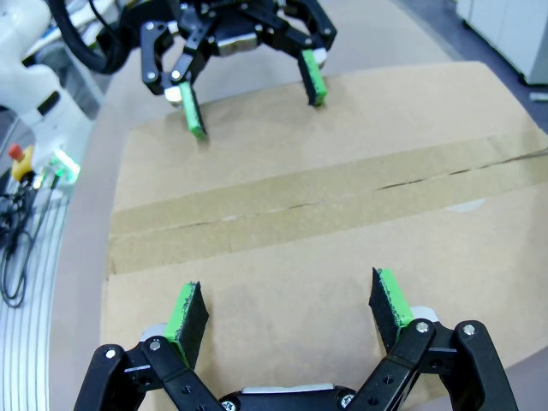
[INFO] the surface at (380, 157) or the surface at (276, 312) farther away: The surface at (380, 157).
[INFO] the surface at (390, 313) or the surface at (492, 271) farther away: The surface at (492, 271).
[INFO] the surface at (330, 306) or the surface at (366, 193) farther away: The surface at (366, 193).
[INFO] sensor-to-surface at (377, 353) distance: 0.13 meters.
